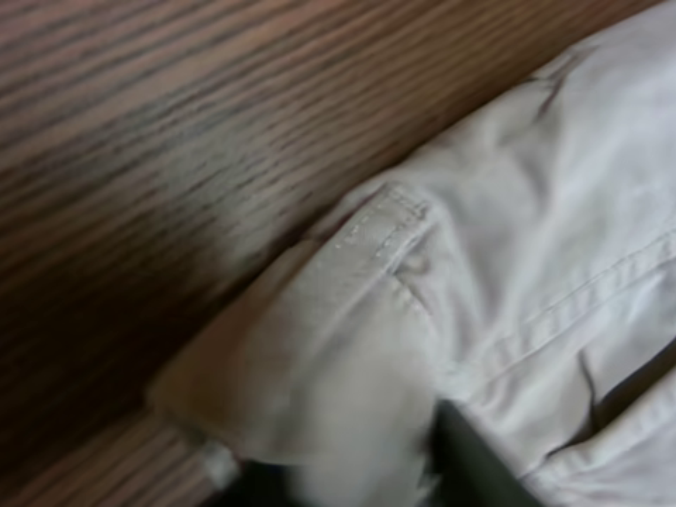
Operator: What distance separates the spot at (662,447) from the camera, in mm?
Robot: 153 mm
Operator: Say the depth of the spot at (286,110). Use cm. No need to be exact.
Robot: 12 cm
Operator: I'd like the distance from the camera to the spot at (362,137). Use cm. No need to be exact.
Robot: 13 cm
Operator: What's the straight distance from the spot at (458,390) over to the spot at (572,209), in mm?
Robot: 67 mm
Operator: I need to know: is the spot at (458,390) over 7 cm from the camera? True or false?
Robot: True
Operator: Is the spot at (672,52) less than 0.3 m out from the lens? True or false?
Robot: True
